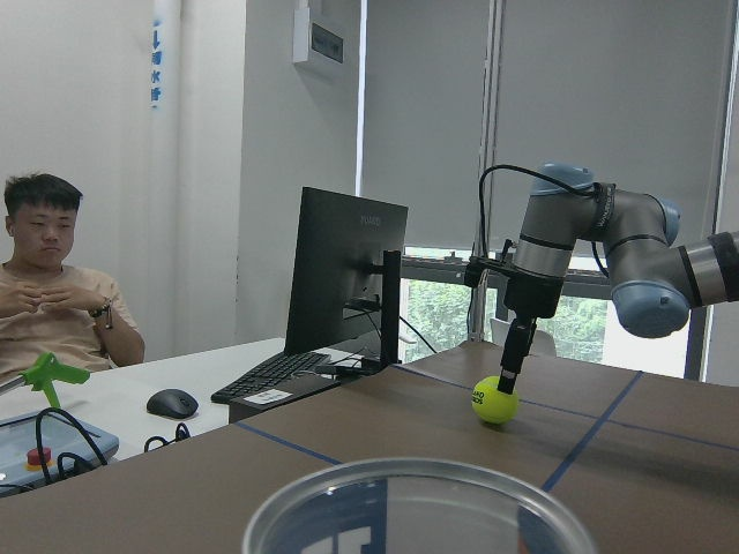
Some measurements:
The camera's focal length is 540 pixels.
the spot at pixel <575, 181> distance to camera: 0.68 meters
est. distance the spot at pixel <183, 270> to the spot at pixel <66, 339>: 0.98 meters
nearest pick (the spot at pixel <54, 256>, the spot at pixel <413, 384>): the spot at pixel <413, 384>
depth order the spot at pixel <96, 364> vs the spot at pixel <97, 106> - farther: the spot at pixel <97, 106>
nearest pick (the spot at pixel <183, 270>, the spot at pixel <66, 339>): the spot at pixel <66, 339>
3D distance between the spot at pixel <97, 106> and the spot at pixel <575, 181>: 2.36 meters
